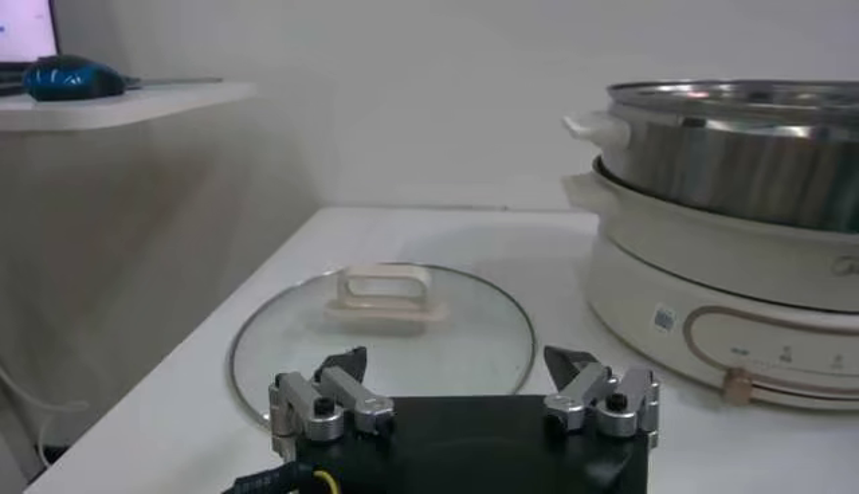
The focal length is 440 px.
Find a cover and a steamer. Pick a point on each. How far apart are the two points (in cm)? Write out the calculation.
Cover: at (383, 329), depth ≈ 43.1 cm
Steamer: at (725, 202), depth ≈ 29.5 cm
Offset in the image plane ≈ 26.9 cm
Depth offset = 43.1 - 29.5 = 13.6 cm
Straight-line distance = √(offset in the image plane² + depth offset²) = √(26.9² + 13.6²) = 30.1 cm
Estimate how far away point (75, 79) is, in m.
0.399
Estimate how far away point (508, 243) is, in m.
0.629
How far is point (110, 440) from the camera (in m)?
0.313
